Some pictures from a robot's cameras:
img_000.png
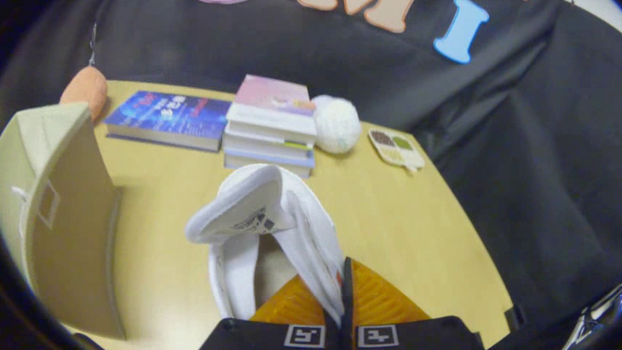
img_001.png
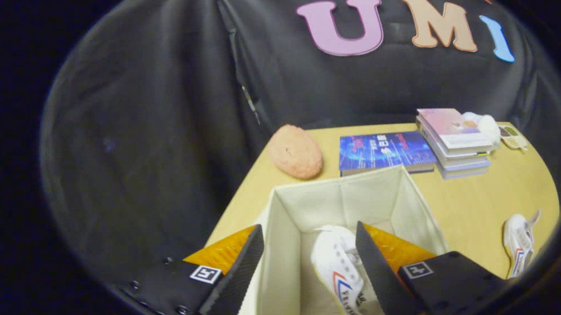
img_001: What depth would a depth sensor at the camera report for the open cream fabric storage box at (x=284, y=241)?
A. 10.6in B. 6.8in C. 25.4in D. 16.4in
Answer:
A.
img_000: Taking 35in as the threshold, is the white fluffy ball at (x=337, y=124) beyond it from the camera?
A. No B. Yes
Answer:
A.
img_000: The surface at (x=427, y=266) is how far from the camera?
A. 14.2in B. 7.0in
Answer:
A.
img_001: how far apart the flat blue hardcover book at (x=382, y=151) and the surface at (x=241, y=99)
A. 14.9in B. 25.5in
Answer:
B.
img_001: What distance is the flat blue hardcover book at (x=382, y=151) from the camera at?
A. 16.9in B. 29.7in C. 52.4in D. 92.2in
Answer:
A.
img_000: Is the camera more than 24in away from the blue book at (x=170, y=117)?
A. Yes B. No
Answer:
B.
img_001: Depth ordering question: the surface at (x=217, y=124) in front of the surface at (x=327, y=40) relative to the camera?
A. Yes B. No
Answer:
B.
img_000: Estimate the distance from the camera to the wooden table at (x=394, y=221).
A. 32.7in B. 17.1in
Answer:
B.
